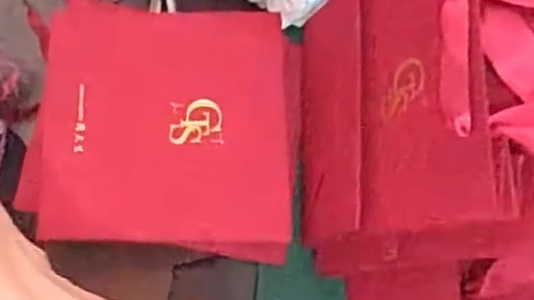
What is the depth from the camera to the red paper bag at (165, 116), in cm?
40.5
